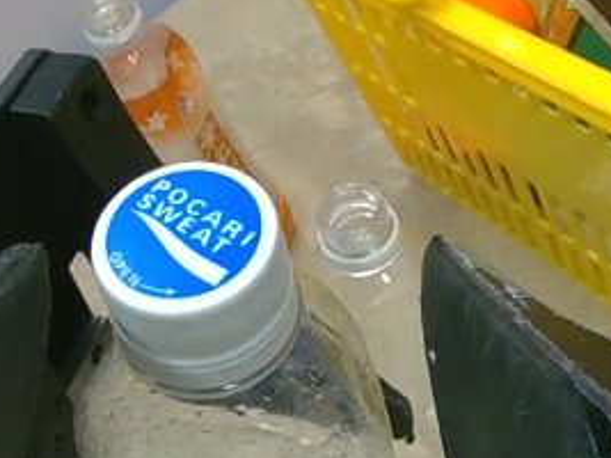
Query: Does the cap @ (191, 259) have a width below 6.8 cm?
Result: yes
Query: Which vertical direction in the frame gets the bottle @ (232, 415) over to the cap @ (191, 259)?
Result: up
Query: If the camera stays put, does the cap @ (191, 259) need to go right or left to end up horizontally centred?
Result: right
